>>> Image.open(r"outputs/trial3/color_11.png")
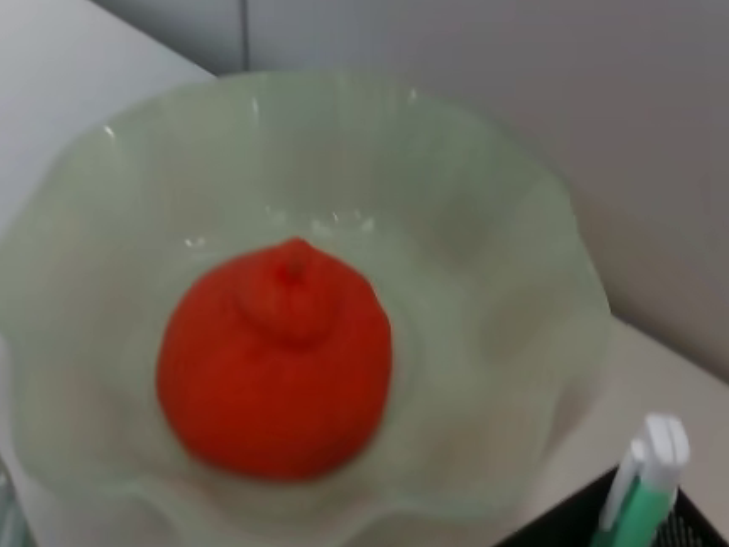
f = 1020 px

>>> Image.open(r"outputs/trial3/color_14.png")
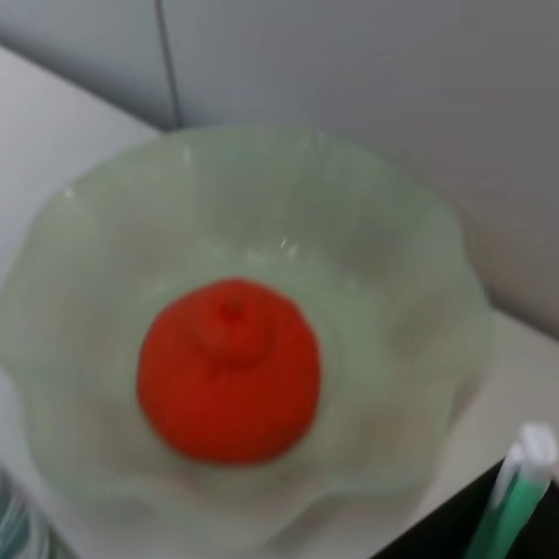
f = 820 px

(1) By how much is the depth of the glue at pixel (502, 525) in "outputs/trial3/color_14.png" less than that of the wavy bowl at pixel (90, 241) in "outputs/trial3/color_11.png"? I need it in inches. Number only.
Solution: 4.7
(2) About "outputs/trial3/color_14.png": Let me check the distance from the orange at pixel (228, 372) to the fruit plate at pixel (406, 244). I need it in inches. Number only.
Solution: 4.6
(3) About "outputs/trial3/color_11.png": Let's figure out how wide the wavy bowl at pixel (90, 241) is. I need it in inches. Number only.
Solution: 8.1
